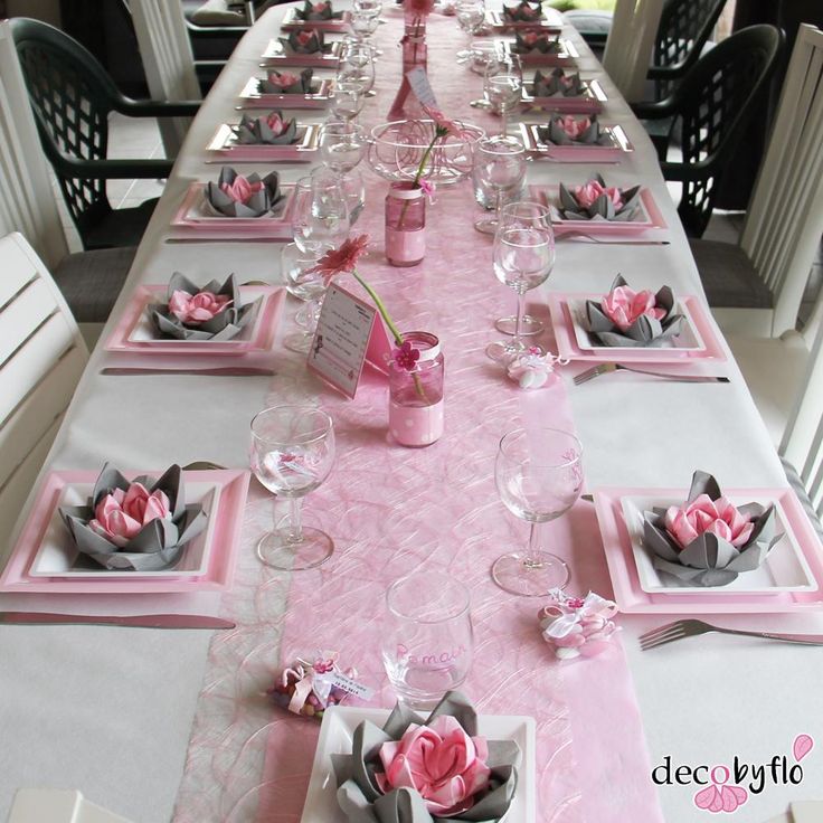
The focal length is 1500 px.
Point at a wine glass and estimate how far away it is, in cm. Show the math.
Location: (537, 502)
Opposite edges: (528, 594), (544, 428)
Size in pixels = √((544 − 528)² + (594 − 428)²) = 167 px
Real size ≈ 16.5 cm
Distance from the camera = focal length × real size ÷ size in pixels = 1500 × 16.5 ÷ 167 = 148.2 cm
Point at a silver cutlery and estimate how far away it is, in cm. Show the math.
Location: (185, 372)
Opposite edges: (100, 370), (274, 372)
Size in pixels = √((274 − 100)² + (372 − 370)²) = 174 px
Real size ≈ 21.4 cm
Distance from the camera = focal length × real size ÷ size in pixels = 1500 × 21.4 ÷ 174 = 184.5 cm
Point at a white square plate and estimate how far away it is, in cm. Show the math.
Location: (746, 583)
Opposite edges: (632, 540), (811, 571)
Size in pixels = √((811 − 632)² + (571 − 540)²) = 182 px
Real size ≈ 18.2 cm
Distance from the camera = focal length × real size ÷ size in pixels = 1500 × 18.2 ÷ 182 = 150.0 cm
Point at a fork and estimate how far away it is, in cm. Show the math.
Location: (642, 371)
Opposite edges: (577, 375), (728, 378)
Size in pixels = √((728 − 577)² + (378 − 375)²) = 151 px
Real size ≈ 18.5 cm
Distance from the camera = focal length × real size ÷ size in pixels = 1500 × 18.5 ÷ 151 = 183.8 cm
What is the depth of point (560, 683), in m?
1.41
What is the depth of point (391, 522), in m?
1.59
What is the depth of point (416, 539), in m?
1.57
